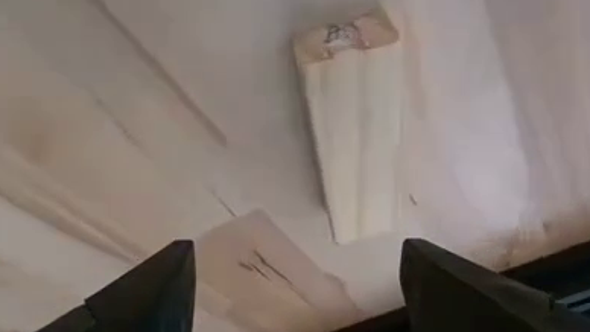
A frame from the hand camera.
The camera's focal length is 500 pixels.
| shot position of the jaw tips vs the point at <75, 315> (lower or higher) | higher |
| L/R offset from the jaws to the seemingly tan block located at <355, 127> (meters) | right 0.015 |
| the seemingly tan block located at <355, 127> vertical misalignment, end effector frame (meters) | up 0.021 |
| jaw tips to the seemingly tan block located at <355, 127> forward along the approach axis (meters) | 0.035 |
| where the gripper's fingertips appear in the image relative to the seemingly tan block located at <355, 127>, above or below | below |
